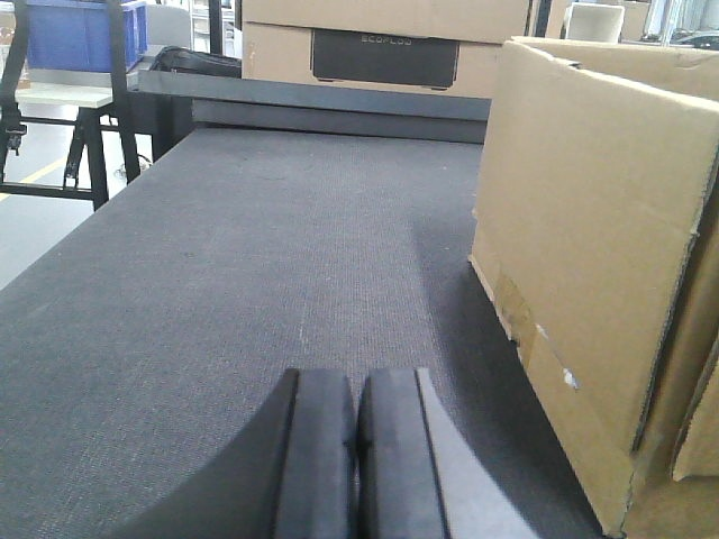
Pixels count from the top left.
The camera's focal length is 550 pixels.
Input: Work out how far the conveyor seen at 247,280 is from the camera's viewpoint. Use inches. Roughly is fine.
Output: approximately 19 inches
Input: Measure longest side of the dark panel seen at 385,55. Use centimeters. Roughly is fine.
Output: approximately 26 centimeters
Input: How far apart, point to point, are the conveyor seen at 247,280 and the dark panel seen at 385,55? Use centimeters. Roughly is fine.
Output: approximately 65 centimeters
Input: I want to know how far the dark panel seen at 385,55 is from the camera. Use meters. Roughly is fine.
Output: approximately 0.99 meters
